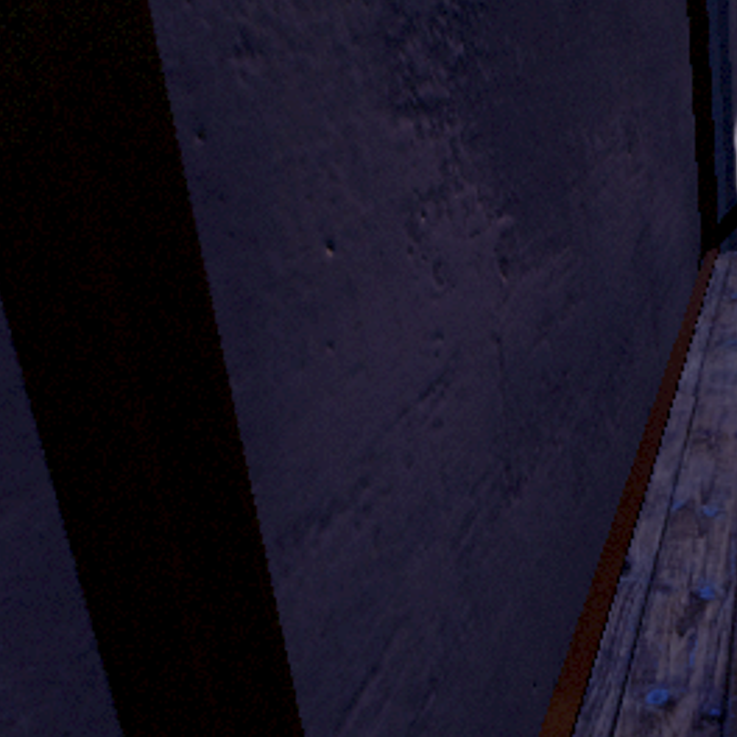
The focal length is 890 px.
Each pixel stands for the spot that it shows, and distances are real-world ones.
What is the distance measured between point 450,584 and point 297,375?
0.62 meters

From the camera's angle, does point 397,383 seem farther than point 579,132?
No

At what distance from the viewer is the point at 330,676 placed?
119 centimetres

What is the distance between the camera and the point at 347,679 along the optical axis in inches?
48.6

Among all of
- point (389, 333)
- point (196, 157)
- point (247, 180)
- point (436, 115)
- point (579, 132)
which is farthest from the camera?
point (579, 132)

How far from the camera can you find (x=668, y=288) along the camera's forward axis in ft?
12.8

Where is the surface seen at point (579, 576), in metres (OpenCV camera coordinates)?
(0.57, 0.54, 2.38)

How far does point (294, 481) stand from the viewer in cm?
110

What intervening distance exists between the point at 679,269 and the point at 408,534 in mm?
3294

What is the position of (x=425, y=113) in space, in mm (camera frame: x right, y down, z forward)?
(99, -424, 1434)

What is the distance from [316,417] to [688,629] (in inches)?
49.8

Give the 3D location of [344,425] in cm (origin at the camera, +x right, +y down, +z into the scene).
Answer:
(-2, 7, 121)

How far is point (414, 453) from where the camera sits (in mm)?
1415

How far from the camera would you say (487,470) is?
5.64 ft

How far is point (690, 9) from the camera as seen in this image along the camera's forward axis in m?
4.30

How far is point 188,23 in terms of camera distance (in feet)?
2.96

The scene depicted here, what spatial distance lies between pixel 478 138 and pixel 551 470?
0.86 meters

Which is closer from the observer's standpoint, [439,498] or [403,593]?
[403,593]

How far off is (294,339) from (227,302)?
5.5 inches

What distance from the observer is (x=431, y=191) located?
57.4 inches

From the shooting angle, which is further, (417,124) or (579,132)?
(579,132)

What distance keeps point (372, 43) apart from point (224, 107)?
0.39m

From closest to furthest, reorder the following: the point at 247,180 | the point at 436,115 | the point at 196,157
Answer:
1. the point at 196,157
2. the point at 247,180
3. the point at 436,115
